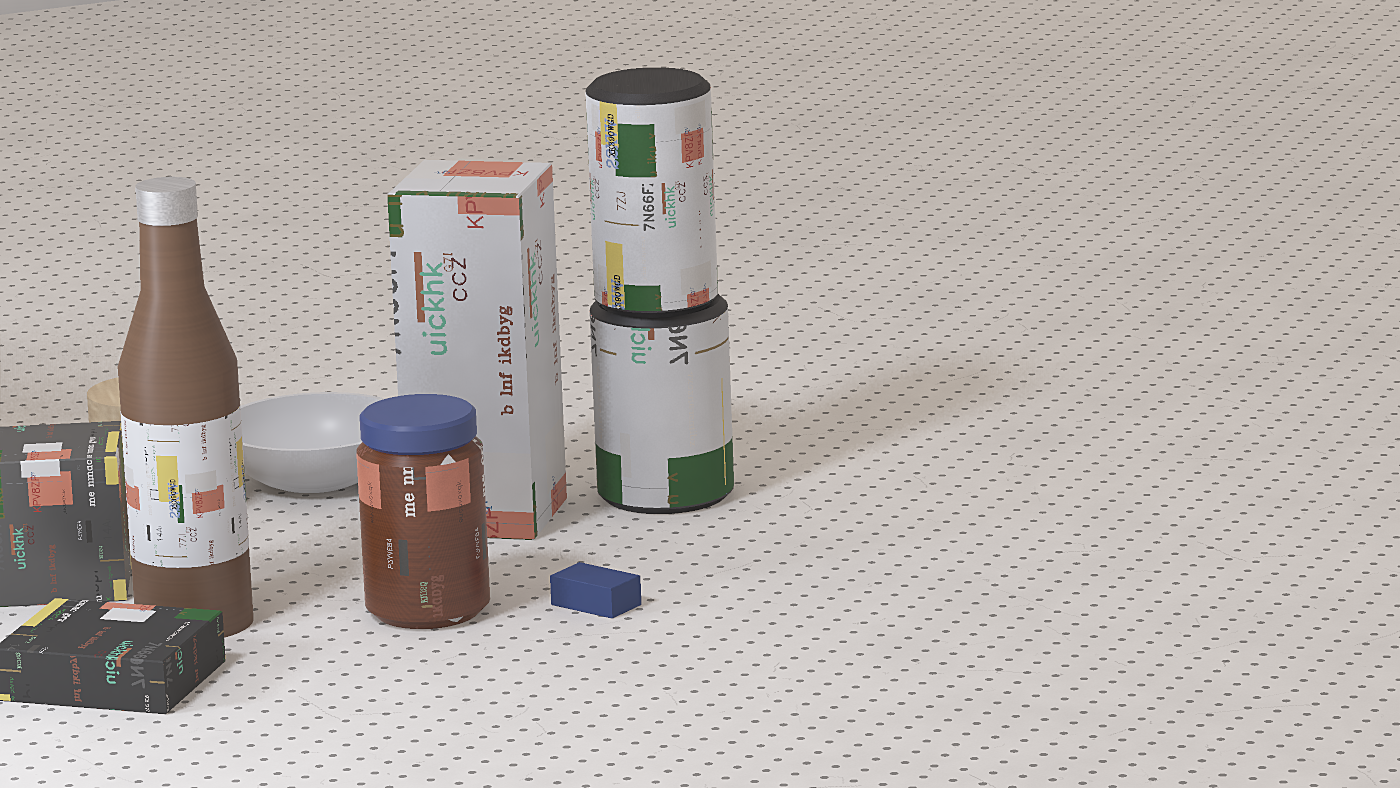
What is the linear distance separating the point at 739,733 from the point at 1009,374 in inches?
23.09

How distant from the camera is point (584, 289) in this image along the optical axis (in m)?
3.310

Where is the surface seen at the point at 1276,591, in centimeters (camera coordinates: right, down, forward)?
(29.2, 10.0, 273.9)

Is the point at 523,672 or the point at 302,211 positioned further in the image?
the point at 302,211

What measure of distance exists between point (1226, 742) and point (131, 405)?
1.889 feet

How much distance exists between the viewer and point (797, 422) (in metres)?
3.038

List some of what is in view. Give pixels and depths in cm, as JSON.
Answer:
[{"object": "block", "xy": [595, 590], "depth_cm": 273.6}, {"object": "bowl", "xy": [304, 440], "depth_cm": 300.0}]

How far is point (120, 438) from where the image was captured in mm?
2798

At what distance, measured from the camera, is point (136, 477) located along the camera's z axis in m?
2.707

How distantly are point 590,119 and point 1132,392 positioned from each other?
15.96 inches

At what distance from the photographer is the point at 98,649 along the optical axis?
2.636 meters

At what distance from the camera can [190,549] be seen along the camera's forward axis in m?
2.708

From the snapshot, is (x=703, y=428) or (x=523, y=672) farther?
(x=703, y=428)

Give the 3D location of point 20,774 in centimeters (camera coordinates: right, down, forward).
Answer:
(-32.1, 18.0, 255.5)

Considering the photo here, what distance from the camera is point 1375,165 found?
3.523 metres

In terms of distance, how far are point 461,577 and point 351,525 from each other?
0.183 meters

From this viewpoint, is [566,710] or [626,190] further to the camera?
[626,190]

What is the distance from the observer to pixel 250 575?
274.4 cm
